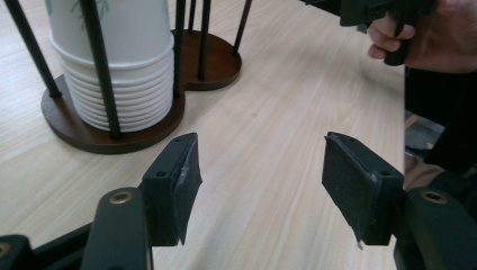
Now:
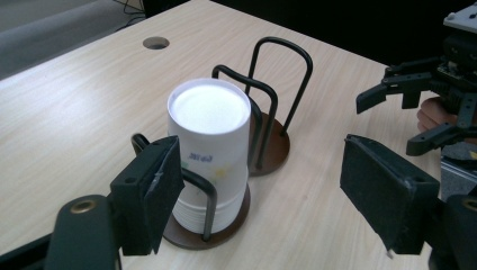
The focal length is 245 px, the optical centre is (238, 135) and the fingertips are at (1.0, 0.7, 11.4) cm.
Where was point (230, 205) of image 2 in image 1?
[148, 86]
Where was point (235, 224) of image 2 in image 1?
[160, 127]
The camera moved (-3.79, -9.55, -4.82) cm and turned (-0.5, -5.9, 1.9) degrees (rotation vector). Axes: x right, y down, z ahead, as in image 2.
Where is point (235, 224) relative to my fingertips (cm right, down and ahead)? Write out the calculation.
Match in image 1: (160, 127)
Lens distortion: small
With the camera's turn undone = (160, 127) rotated by (0.5, 5.9, -1.9) degrees = (187, 127)
Parallax in y = 127 - 224 = -97 px
Pixels from centre = 127 - 135 = -8 px
Depth = (focal length · move down - pixels from centre · move ahead) / parallax = (245 · (-9.55) - (-8) · (-4.82)) / (-97) = (-2339.75 - 38.56) / (-97) = -2378.31 / (-97) = 24.5 cm
Right of the camera = (x - centre x) · depth / focal length = (235 - 238) · 24.5 / 245 = -0.3 cm
Down from the camera = (y - centre y) · depth / focal length = (224 - 135) · 24.5 / 245 = 8.9 cm
From the fingertips = (right, down, depth) - fingertips = (-0.3, 8.9, 24.5) - (1.0, 0.7, 11.4) = (-1.3, 8.2, 13.1) cm
Between the fingers? no
